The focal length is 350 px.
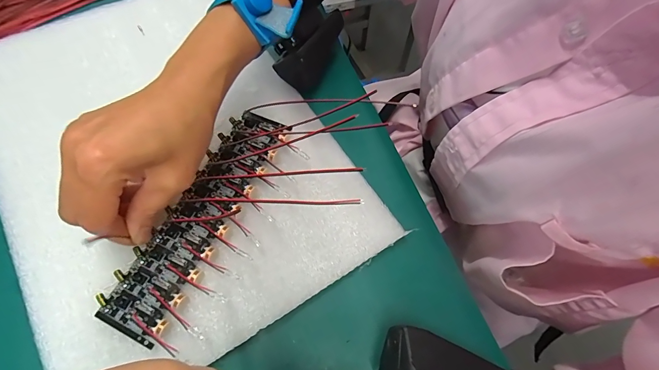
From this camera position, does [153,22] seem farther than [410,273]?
Yes

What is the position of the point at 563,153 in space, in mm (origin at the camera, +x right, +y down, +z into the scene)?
(109, -15, 164)

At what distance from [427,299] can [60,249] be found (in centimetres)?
23.7

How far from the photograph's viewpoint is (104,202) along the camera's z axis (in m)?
0.176

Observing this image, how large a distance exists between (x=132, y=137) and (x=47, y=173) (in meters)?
0.121

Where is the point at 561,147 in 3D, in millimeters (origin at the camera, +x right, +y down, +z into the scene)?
(108, -18, 165)

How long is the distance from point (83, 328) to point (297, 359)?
0.125 meters

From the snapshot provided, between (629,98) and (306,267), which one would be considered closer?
(629,98)

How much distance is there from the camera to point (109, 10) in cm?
31.7

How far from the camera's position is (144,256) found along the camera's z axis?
0.720ft

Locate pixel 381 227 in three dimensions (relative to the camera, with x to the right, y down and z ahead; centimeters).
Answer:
(3.5, 2.9, 23.7)

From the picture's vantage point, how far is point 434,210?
34.4 centimetres

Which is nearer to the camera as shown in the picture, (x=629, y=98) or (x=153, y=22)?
(x=629, y=98)

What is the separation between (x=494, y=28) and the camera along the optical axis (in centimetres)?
19.2

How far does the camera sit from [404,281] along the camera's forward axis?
23.2 centimetres

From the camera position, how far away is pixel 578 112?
16.9 centimetres

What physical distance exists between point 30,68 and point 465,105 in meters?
0.338

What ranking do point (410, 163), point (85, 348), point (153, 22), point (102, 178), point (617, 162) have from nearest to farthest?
1. point (617, 162)
2. point (102, 178)
3. point (85, 348)
4. point (153, 22)
5. point (410, 163)

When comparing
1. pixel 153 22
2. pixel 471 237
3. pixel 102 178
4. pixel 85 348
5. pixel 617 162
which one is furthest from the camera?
pixel 153 22

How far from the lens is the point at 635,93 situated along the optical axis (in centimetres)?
15.8

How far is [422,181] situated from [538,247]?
16.6cm

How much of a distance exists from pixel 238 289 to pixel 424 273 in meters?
0.120

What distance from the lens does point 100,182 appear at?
6.69 inches
